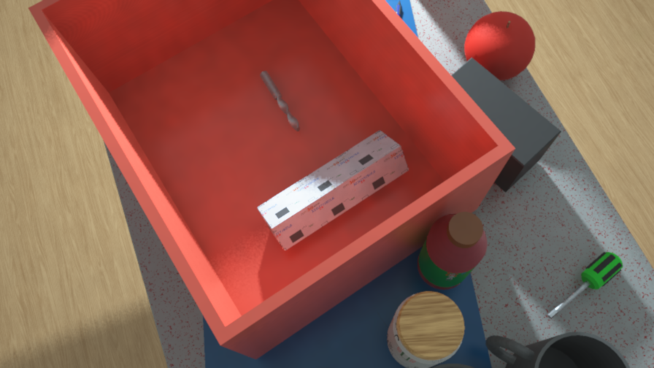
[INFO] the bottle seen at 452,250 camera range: 513mm
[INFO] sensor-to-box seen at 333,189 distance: 610mm
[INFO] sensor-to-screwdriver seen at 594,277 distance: 599mm
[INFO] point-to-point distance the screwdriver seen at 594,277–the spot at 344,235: 271mm
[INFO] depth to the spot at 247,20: 760mm
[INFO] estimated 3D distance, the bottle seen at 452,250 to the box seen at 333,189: 154mm
